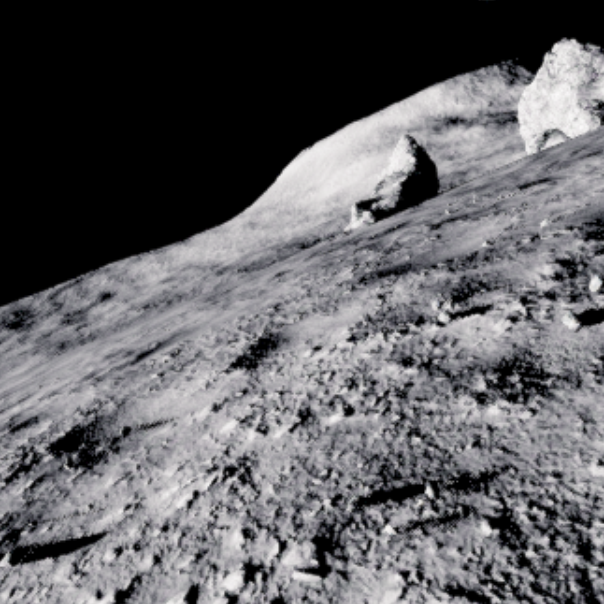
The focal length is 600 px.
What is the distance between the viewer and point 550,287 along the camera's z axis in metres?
2.16

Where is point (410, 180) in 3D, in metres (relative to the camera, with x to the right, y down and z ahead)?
(3.24, -3.65, 17.57)

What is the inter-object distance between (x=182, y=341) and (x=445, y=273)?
268 centimetres

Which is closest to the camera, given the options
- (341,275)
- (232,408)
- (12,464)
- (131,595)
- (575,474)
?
(575,474)

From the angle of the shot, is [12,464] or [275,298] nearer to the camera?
[12,464]

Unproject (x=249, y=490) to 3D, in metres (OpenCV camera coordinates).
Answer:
(-0.14, 0.49, 1.63)

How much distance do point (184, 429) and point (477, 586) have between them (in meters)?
1.71

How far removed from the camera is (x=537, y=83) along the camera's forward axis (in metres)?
31.2

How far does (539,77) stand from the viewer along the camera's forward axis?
3127cm

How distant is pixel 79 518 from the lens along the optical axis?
2.00 meters

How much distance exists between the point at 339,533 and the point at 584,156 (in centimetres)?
694

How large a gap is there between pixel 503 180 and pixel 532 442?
8.44m

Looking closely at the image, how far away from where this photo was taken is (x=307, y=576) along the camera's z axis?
1151mm

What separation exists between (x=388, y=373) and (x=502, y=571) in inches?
43.7

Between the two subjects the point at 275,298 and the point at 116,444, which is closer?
the point at 116,444

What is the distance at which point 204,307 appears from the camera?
894 cm

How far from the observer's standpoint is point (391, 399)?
1.80 metres

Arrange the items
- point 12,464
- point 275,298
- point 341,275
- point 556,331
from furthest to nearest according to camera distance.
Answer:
point 275,298 → point 341,275 → point 12,464 → point 556,331

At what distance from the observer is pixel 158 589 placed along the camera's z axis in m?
1.35

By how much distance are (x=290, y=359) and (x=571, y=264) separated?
1.27m

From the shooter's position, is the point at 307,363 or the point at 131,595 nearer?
the point at 131,595

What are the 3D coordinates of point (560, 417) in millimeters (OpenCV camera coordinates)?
(545, 241, 1286)

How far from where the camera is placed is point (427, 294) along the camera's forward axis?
288 centimetres
